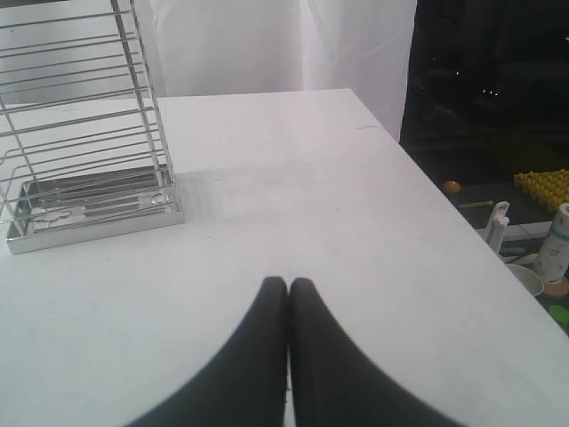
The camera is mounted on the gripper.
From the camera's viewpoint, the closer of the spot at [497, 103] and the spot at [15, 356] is the spot at [15, 356].
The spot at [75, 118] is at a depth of 64.6cm.
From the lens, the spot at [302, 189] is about 48.5cm away.
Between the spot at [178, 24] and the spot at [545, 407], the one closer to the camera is the spot at [545, 407].
